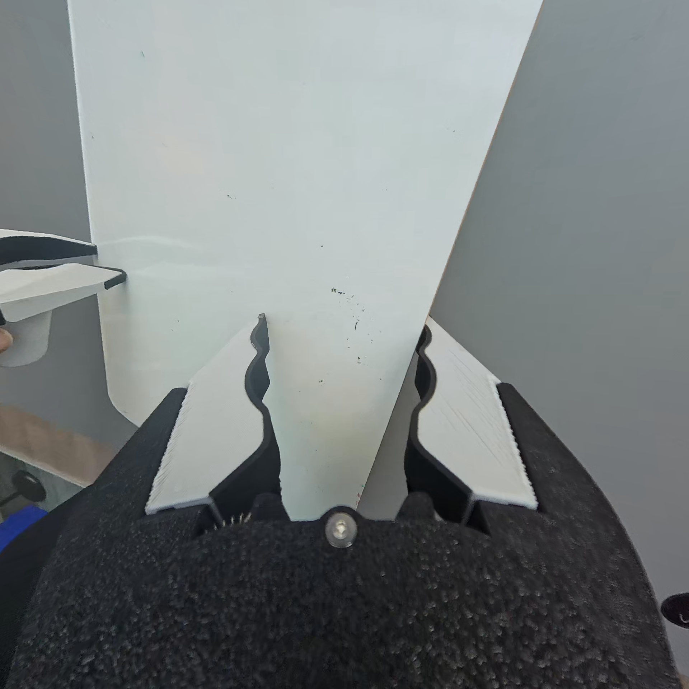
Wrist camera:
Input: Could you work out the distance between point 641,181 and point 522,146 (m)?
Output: 0.054
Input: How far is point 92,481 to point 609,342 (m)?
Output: 2.323
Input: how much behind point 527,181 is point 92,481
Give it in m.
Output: 1.516
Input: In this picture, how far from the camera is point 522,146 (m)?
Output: 0.136
